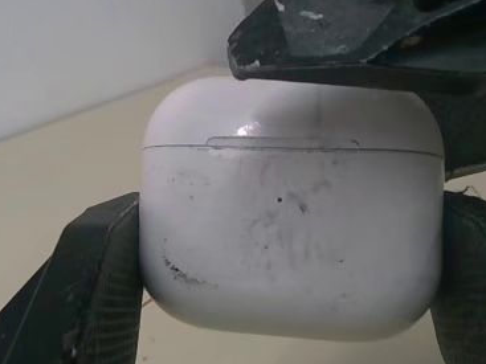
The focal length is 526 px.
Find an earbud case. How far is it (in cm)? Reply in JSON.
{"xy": [291, 204], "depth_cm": 8.0}
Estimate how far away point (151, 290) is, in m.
0.087
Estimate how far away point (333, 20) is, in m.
0.067
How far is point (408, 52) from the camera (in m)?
0.061
